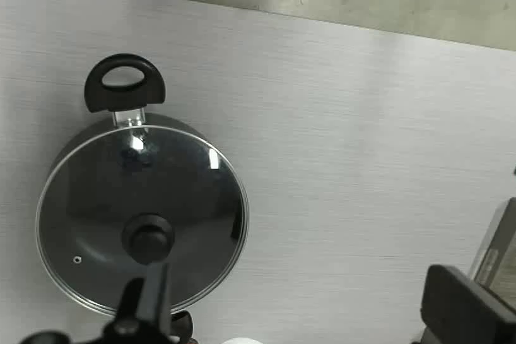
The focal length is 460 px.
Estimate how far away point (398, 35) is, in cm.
61.3
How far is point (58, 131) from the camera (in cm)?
58.6
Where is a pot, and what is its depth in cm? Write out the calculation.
Position in the image: (144, 196)
Opposite edges: (104, 313), (181, 122)
Span in pixels = sqrt((181 - 104)**2 + (313 - 122)**2) = 206 px
True span ~ 25.4 cm
Distance from the camera = focal length * true span / span in pixels = 460 * 25.4 / 206 = 56.7 cm
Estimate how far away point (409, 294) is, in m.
0.821
